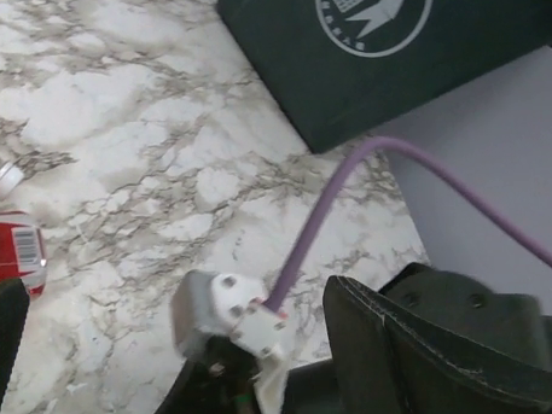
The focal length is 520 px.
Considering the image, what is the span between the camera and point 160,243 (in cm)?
51.8

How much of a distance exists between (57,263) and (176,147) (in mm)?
205

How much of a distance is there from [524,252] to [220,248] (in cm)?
49.2

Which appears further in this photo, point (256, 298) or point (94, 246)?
point (94, 246)

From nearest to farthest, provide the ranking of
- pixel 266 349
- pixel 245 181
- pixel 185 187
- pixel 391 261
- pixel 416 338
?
pixel 416 338
pixel 266 349
pixel 185 187
pixel 245 181
pixel 391 261

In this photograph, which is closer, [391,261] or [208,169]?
[208,169]

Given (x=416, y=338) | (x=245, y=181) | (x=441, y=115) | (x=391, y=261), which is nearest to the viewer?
(x=416, y=338)

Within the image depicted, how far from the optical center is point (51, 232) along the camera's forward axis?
43.8 centimetres

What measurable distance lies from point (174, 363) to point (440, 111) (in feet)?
1.993

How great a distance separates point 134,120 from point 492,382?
0.521 m

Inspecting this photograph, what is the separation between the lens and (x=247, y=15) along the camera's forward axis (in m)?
0.695

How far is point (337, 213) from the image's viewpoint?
74.7cm

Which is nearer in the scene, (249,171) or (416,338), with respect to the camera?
(416,338)

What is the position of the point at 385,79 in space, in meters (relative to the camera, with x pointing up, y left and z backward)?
(0.148, -0.125, -0.637)

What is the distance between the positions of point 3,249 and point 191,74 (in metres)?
0.369

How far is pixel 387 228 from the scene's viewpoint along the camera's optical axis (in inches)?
32.16

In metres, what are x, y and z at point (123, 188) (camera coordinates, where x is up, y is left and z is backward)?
(0.018, 0.153, -0.510)

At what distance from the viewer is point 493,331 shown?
0.227 m

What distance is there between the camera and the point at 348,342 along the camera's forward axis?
13.2cm

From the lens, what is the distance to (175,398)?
339mm

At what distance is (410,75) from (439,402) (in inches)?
22.70

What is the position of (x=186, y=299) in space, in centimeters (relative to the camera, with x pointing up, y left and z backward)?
(-4.5, 4.3, -24.8)

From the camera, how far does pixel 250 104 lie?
0.702m
